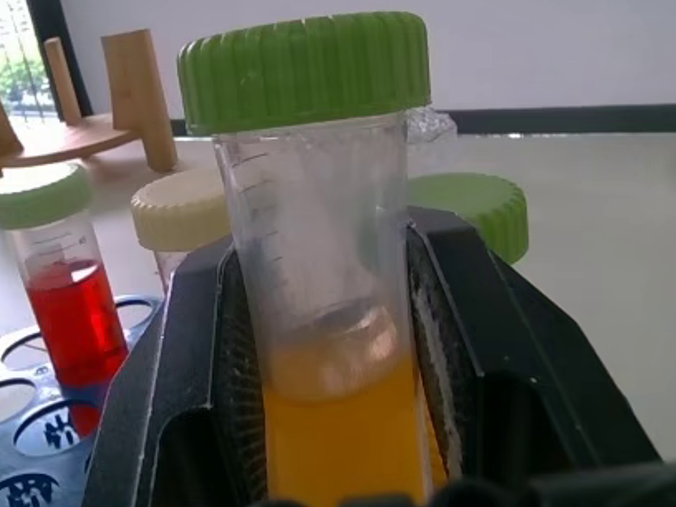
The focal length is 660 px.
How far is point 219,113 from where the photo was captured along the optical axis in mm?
79

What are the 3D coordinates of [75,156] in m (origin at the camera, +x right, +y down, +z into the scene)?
(-0.251, -0.093, 0.599)

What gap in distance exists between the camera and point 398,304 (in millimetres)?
95

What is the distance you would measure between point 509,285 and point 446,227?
0.053 ft

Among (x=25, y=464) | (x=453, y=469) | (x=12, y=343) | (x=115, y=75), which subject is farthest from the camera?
(x=115, y=75)

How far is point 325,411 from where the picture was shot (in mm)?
98

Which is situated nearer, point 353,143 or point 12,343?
point 353,143

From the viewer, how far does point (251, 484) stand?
0.072 m

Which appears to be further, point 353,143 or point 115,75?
point 115,75

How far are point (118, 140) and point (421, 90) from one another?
1.931ft

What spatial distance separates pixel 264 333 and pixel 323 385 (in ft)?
0.039

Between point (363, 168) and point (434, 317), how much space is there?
2.1 cm

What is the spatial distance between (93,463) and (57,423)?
0.534 ft

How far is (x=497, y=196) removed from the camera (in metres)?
0.134

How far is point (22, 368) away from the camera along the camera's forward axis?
241 millimetres

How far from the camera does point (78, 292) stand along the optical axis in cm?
21.9

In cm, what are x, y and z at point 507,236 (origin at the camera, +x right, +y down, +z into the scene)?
(3.2, -0.3, 12.9)

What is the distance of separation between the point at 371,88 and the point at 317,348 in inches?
1.49

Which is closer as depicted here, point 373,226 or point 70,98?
point 373,226

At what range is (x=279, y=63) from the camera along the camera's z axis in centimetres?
7.5

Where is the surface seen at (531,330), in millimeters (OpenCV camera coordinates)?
(20, 8, 72)

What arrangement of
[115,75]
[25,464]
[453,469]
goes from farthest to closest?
1. [115,75]
2. [25,464]
3. [453,469]

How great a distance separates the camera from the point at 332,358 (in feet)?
0.313
